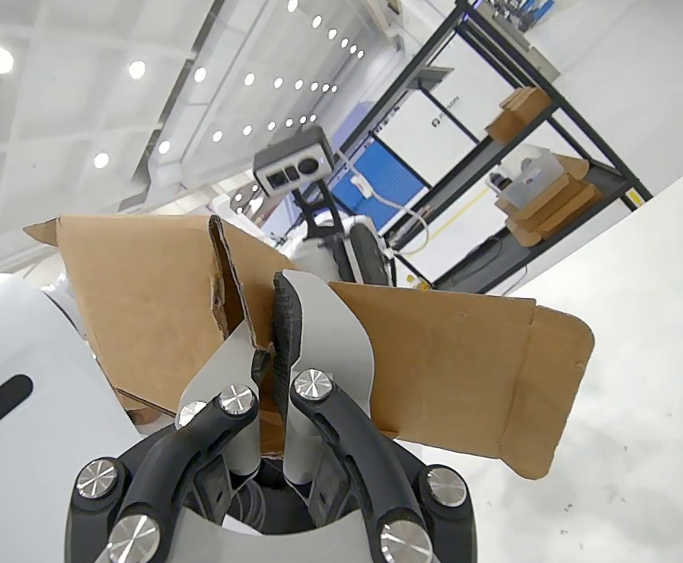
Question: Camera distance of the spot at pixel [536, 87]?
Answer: roughly 104.3 centimetres

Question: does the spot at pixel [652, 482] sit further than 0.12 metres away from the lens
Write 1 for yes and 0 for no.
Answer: 1

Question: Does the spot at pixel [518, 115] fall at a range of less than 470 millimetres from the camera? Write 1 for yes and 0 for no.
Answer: 0

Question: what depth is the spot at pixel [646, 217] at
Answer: roughly 46.8 centimetres

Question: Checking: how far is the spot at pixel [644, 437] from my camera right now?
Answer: roughly 29.7 centimetres

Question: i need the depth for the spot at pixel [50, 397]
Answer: roughly 30.1 centimetres

